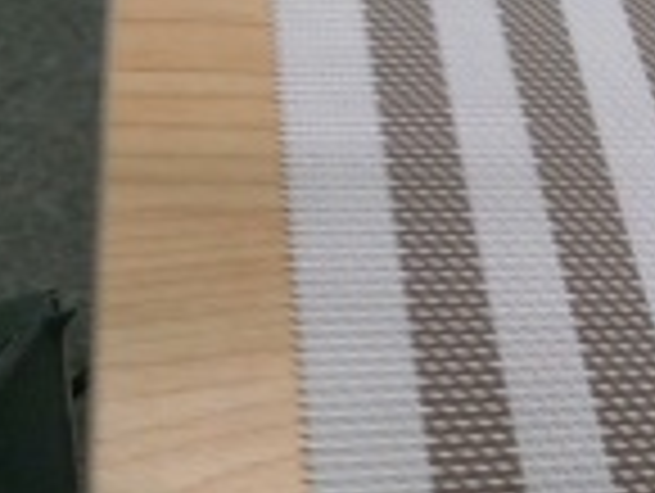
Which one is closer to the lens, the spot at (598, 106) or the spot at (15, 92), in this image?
the spot at (598, 106)
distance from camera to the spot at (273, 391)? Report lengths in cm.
12.2 cm
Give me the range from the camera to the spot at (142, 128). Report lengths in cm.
14.3 cm
